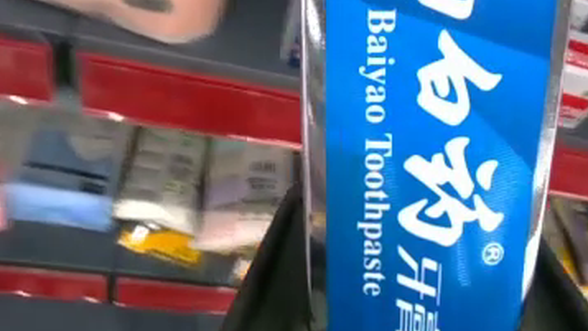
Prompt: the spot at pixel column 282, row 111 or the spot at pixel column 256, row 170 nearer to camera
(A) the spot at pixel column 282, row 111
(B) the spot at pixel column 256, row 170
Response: A

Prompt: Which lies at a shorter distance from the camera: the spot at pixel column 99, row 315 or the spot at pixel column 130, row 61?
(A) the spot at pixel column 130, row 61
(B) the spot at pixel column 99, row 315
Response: A

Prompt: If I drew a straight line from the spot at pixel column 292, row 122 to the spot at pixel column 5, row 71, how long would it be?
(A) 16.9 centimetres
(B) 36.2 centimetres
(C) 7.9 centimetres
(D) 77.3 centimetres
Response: A

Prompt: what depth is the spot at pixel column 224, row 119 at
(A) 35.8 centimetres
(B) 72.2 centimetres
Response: A

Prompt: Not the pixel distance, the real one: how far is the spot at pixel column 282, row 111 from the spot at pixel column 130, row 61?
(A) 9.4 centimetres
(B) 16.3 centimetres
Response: A

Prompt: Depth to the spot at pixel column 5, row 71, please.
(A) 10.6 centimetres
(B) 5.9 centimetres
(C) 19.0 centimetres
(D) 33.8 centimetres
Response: D

